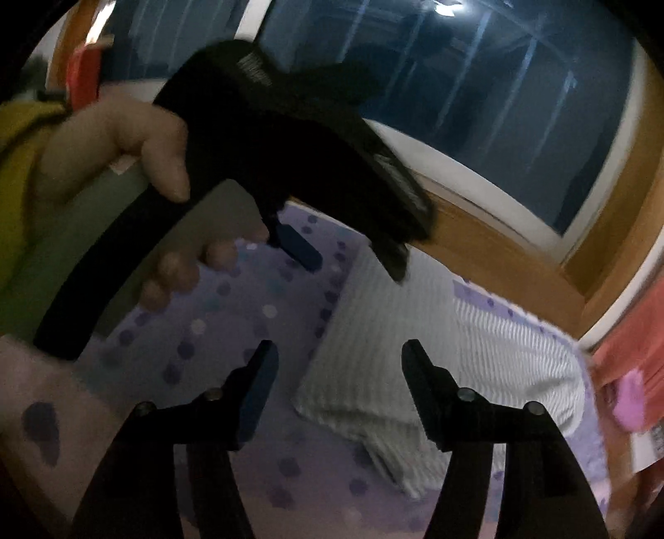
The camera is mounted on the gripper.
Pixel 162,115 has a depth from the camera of 0.058 metres.
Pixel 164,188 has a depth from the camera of 0.064 metres.
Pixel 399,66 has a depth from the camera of 0.330 metres.
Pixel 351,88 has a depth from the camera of 0.102 metres.
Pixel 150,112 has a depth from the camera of 0.055 metres.
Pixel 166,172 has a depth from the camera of 0.063 metres.
